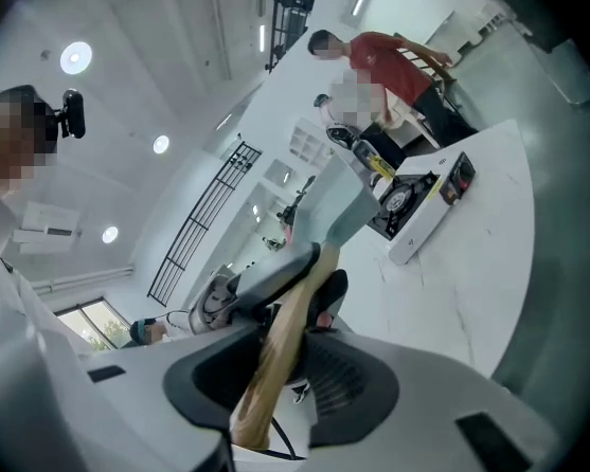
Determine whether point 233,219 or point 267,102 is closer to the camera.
point 267,102
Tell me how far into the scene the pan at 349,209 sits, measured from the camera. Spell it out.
sixteen centimetres
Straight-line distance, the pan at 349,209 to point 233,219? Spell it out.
four hundred eighty-nine centimetres
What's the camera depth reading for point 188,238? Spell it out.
four hundred thirty-three centimetres
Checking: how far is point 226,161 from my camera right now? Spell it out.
four hundred seventy-eight centimetres
